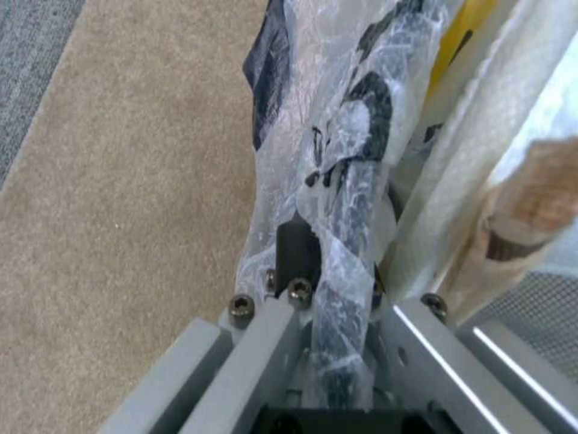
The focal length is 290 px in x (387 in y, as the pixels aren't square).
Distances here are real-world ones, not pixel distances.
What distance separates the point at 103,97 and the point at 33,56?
121 millimetres

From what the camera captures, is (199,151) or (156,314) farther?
(199,151)

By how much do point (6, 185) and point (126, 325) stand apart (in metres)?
0.216

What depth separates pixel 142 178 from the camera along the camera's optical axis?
1.225 feet

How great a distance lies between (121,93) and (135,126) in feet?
0.145

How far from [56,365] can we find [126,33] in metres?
0.333

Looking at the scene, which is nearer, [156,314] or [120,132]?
[156,314]

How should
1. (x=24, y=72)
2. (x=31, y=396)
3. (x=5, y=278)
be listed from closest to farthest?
1. (x=31, y=396)
2. (x=5, y=278)
3. (x=24, y=72)

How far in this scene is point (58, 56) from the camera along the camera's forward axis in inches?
16.13

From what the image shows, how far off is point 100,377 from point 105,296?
0.066 meters

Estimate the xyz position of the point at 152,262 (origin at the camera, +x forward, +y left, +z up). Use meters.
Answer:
(0.351, 0.164, -0.038)

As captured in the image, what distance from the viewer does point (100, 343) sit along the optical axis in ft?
1.078

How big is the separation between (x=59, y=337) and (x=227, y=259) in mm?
201

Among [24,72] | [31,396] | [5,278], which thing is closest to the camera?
[31,396]

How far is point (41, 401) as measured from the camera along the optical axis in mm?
315

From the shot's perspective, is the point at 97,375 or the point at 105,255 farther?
the point at 105,255

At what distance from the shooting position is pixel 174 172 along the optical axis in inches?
14.80

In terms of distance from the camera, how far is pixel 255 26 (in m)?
0.416

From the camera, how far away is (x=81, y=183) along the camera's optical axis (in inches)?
14.61

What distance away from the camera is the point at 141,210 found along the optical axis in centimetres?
36.5

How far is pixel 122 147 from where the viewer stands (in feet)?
1.249

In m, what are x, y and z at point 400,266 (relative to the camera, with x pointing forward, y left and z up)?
(0.127, -0.048, -0.015)

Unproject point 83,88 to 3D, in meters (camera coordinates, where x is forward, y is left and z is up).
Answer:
(0.395, 0.281, 0.134)
